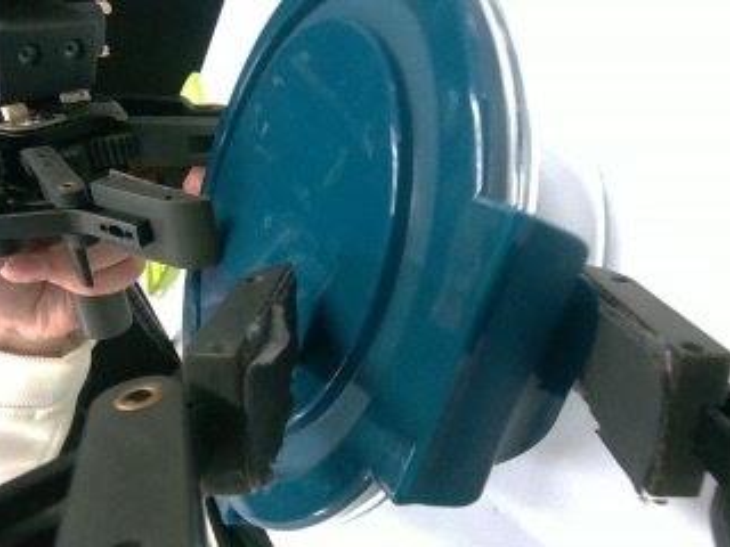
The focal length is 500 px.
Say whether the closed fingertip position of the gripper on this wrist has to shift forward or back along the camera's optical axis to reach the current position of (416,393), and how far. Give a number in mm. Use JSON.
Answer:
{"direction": "back", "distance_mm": 35}

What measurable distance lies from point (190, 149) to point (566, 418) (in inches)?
7.26

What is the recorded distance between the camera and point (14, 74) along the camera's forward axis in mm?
199

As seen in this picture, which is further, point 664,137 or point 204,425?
point 664,137

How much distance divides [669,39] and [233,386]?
6.02 inches

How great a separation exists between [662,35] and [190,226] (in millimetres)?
150

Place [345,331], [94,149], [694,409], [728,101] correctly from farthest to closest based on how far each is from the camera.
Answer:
[94,149], [728,101], [345,331], [694,409]

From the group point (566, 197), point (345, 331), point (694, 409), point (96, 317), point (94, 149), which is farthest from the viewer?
point (96, 317)

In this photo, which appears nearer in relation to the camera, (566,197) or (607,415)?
(607,415)

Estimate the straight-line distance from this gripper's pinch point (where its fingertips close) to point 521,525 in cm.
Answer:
7.3

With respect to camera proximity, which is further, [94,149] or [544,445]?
[94,149]

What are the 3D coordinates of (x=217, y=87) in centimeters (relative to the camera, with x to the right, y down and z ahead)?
(-13.9, -17.6, 47.6)

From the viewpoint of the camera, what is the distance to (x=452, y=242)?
0.07 m

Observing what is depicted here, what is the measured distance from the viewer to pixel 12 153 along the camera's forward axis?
188mm

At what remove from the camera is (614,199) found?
0.14 metres

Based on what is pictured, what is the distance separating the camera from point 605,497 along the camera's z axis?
12.0 cm

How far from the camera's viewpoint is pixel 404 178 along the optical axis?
8.4 cm

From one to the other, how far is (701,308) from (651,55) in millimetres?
78

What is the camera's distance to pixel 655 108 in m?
0.14

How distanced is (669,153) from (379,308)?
0.337ft

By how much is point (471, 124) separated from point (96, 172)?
0.20 meters

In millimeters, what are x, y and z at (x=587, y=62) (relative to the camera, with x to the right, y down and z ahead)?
(73, -69, 159)

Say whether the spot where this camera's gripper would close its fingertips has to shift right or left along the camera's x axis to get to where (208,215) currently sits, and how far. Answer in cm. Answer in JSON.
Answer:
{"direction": "left", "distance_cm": 6.1}

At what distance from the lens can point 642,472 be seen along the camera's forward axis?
0.231ft

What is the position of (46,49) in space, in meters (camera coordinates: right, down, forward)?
(-0.129, -0.091, 0.206)

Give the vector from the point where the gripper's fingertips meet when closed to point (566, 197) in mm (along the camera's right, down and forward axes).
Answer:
(50, -33, 43)

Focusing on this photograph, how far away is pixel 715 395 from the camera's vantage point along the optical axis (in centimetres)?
6.5
